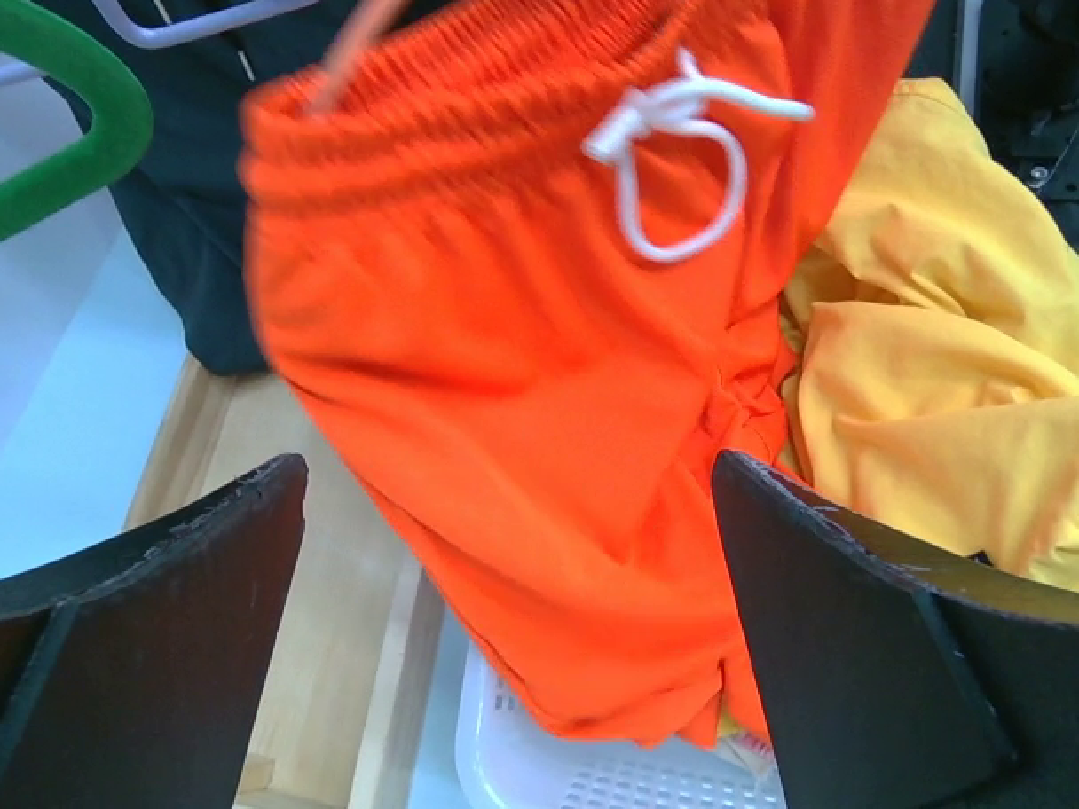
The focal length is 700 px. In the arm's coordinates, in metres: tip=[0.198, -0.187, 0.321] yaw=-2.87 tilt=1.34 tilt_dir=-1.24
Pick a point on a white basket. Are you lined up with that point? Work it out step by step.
White basket: at (513, 765)
Spot straight below the gripper: (652, 633)
Error right in the image ≈ -0.064 m
Error up in the image ≈ -0.067 m
Image right, in the arm's axes = (cos(yaw), sin(yaw)) = (cos(-2.87), sin(-2.87)) = (-0.963, -0.268)
Image up, in the arm's axes = (-sin(yaw), cos(yaw)) = (0.268, -0.963)
Move = error right × image right + error up × image up = -0.064 × (-0.963, -0.268) + (-0.067) × (0.268, -0.963) = (0.044, 0.082) m
Goal = tip + move = (0.198, -0.187) + (0.044, 0.082) = (0.242, -0.105) m
Distance to move = √(0.044² + 0.082²) = 0.093 m
Lined up (within 0.02 m)? 0.093 ≥ 0.02, so no
